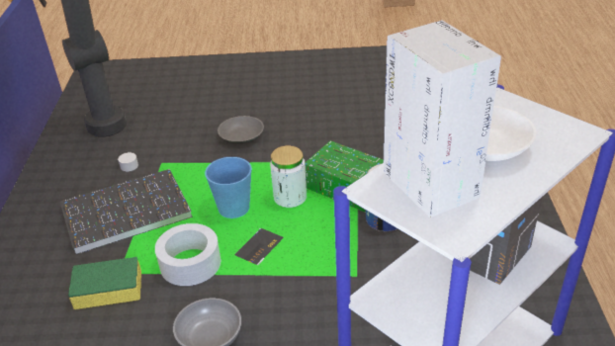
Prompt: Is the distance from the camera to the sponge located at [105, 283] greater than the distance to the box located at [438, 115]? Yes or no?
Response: yes

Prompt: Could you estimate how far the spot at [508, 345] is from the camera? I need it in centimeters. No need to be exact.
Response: 104 centimeters, roughly.

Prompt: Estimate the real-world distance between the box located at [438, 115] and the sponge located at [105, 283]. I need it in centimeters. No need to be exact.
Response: Approximately 72 centimeters.

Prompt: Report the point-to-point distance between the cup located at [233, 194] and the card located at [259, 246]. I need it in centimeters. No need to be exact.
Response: The distance is about 11 centimeters.

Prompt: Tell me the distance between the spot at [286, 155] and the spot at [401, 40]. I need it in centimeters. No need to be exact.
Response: Roughly 63 centimeters.

